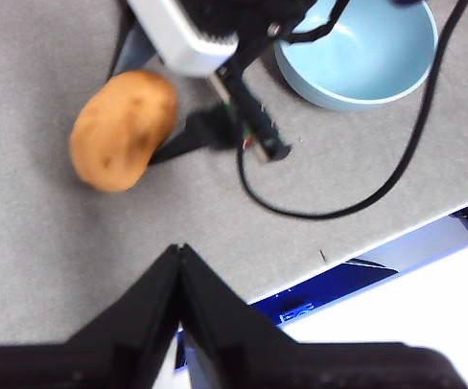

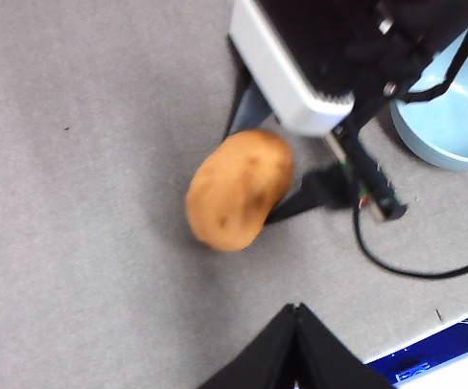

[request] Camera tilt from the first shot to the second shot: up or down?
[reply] up
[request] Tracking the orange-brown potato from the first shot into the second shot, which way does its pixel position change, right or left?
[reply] right
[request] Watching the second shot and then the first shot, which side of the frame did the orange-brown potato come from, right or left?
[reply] right
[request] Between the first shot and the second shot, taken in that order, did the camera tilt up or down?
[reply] up
